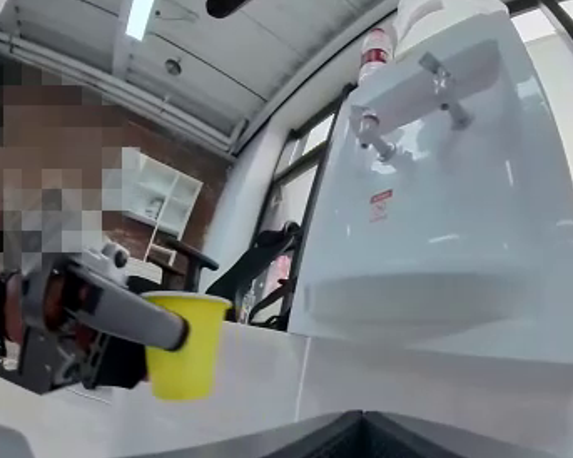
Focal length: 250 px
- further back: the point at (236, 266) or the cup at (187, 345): The point at (236, 266)
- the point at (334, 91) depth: 2342 millimeters
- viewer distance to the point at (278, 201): 2617 millimeters
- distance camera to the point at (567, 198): 98 millimeters
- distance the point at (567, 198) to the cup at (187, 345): 277 millimeters
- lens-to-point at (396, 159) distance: 302 millimeters
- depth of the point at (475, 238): 163 millimeters
